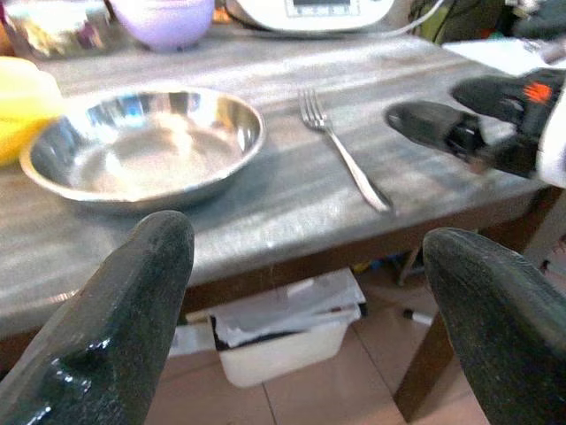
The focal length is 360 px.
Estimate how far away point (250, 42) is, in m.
0.538
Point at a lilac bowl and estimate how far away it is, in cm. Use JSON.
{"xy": [162, 24], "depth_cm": 46.1}
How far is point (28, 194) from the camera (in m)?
0.242
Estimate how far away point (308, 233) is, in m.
0.222
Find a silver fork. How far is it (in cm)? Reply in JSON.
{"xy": [313, 115], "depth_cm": 34.4}
